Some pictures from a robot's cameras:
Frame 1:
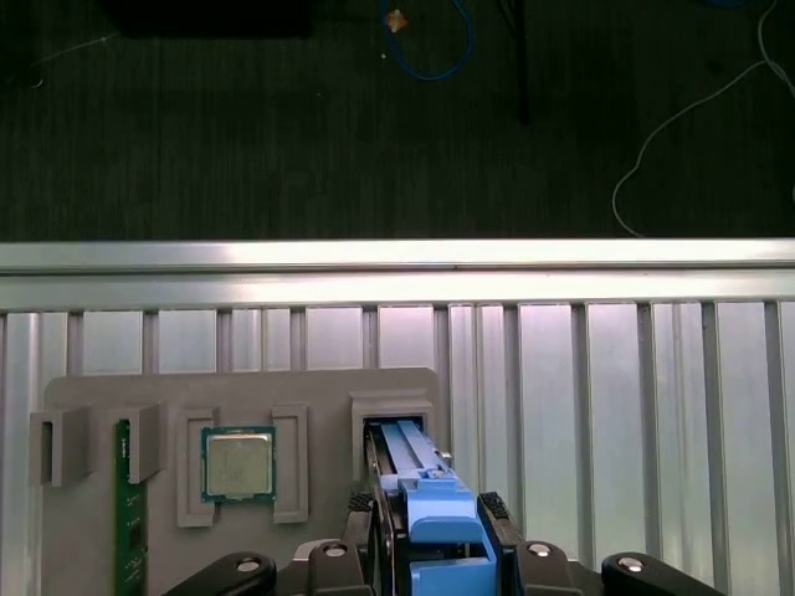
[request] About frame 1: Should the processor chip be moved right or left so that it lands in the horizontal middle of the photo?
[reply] Right.
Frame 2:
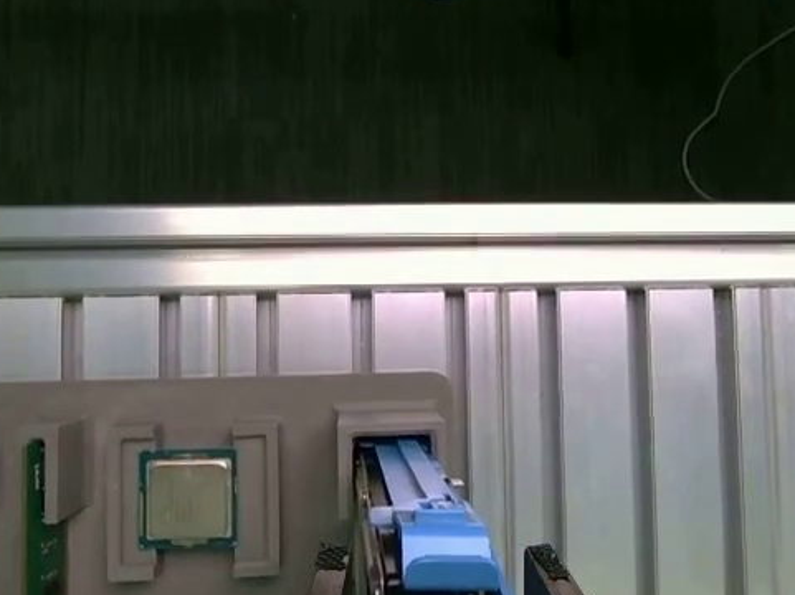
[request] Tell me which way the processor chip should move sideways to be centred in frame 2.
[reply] Right.
